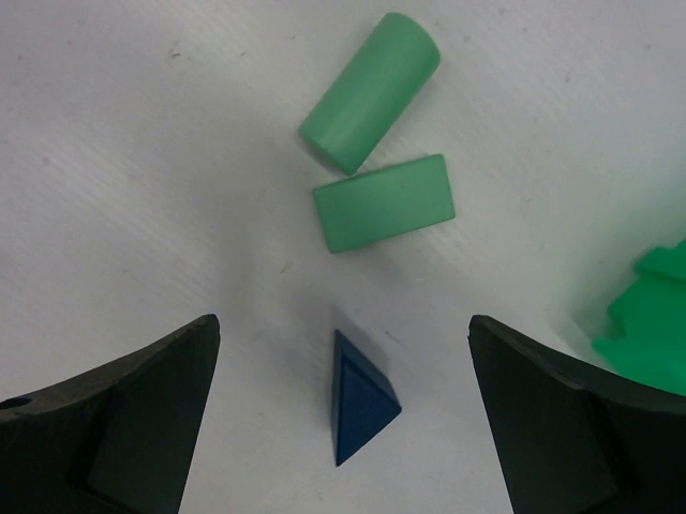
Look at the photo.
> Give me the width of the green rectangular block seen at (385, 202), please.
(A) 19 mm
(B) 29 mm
(B)
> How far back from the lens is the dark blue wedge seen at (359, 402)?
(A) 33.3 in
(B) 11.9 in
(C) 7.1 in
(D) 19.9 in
(C)
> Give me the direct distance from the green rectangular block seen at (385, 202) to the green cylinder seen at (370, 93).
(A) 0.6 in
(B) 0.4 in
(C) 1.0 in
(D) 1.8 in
(D)
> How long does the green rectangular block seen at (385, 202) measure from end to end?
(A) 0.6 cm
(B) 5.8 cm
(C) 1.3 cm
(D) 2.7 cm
(B)
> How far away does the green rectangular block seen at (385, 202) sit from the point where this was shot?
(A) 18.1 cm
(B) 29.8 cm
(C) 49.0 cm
(A)
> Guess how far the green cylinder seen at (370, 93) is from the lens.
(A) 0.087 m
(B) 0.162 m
(B)
